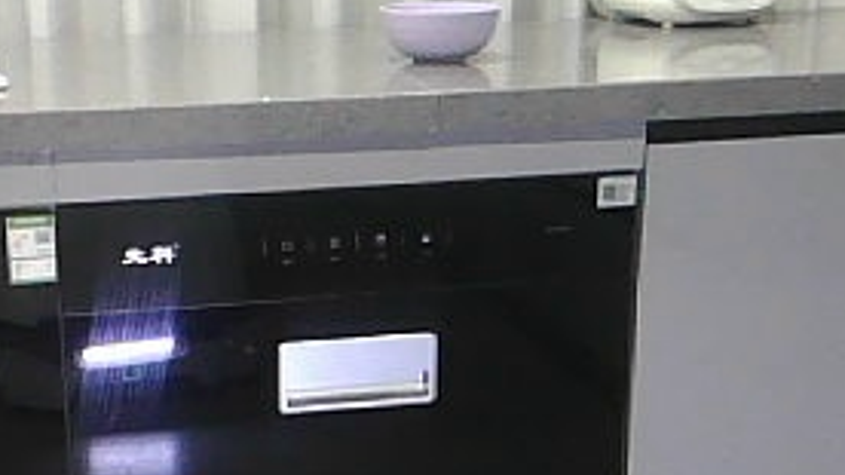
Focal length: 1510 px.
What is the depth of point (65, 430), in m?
1.47
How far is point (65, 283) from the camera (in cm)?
142.3
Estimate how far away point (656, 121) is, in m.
1.49
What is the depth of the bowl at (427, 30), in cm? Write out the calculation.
Physical size ~ 11.3 cm
Opposite edges: (387, 30), (494, 30)
Size in pixels = 494 - 387 = 107 px
Distance from the camera = focal length * physical size / size in pixels = 1510 * 11.3 / 107 = 159.5 cm
